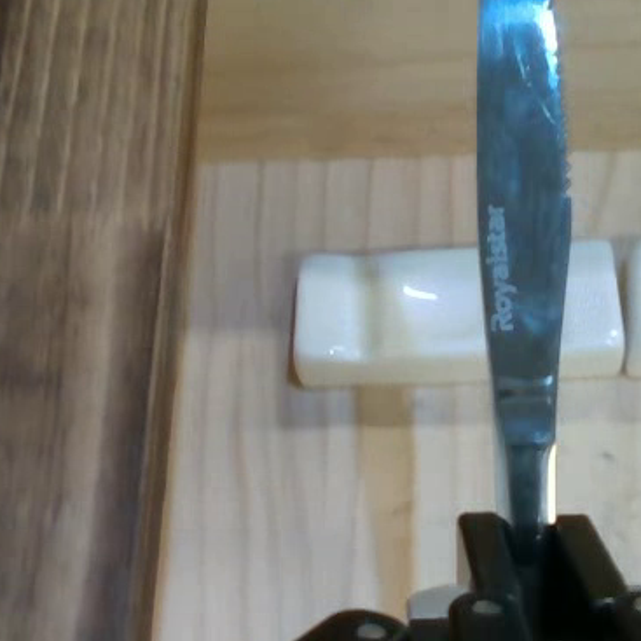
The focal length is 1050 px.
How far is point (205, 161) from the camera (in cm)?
38.8
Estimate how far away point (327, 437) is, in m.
0.35
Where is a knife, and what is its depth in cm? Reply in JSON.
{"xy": [521, 131], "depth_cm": 16.0}
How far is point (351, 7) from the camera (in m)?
0.30
